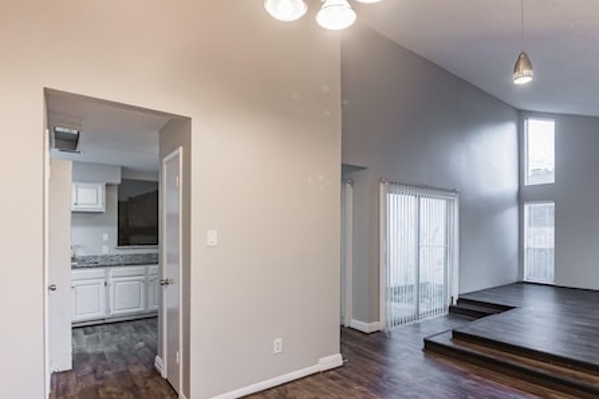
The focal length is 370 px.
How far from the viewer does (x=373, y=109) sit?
515 centimetres

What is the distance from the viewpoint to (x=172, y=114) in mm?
2837

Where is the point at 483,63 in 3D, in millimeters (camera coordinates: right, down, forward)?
(2764, -2017, 5658)

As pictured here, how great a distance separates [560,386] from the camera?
303 cm

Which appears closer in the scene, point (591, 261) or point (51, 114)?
point (51, 114)

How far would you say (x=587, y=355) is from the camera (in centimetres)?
325

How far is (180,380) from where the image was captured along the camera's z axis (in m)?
2.99

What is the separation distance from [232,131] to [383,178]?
8.78 feet

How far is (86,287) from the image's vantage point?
518 cm

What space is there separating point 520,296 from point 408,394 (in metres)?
4.29

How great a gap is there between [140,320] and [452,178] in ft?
17.8

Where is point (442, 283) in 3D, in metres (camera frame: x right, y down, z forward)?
(2.36, 1.38, 5.90)

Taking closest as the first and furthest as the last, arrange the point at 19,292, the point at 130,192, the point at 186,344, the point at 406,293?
1. the point at 19,292
2. the point at 186,344
3. the point at 406,293
4. the point at 130,192

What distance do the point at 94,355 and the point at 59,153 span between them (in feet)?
9.75

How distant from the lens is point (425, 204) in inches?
226

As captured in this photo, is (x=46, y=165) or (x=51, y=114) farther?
(x=51, y=114)

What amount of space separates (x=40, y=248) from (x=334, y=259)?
2.35m

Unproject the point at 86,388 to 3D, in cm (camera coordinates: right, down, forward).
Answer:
(-184, 166, 321)

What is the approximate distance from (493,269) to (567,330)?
2.96 meters

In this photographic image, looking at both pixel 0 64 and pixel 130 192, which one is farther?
pixel 130 192

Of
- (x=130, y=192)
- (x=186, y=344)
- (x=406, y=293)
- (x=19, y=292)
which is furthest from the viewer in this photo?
(x=130, y=192)

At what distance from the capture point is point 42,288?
91.1 inches

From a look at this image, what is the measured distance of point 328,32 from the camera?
12.4 feet
